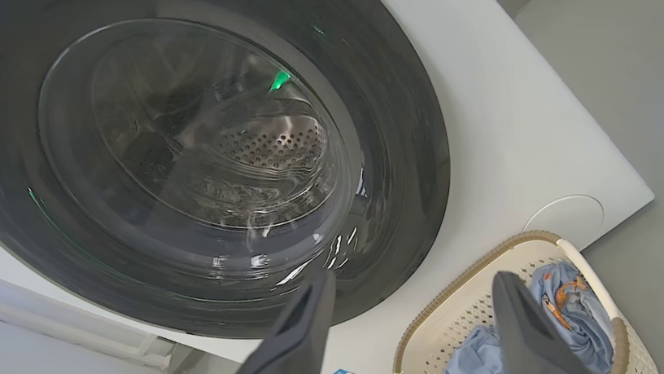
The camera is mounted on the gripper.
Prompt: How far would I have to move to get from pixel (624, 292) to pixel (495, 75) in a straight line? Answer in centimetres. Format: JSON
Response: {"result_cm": 30.6}

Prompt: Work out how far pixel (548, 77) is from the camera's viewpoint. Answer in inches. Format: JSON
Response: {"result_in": 13.9}

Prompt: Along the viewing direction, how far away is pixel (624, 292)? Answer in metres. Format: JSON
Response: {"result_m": 0.417}

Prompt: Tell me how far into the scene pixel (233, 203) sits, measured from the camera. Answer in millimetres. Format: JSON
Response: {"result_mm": 499}

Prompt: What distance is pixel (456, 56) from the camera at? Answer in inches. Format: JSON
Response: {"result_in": 13.6}

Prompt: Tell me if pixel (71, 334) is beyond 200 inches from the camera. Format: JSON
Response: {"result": false}

